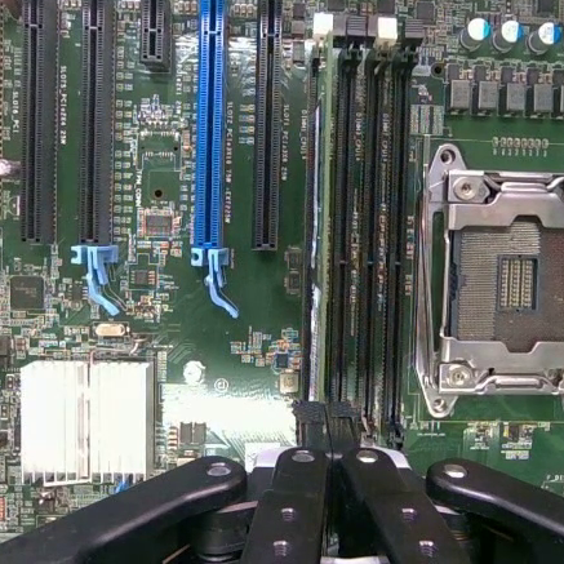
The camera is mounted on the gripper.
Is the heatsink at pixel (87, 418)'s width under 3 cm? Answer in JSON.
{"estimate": false}

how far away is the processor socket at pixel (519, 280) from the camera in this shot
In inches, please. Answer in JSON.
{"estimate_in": 7.6}

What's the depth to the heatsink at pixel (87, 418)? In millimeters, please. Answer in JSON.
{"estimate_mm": 180}

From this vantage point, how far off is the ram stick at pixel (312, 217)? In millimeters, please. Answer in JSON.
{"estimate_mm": 189}

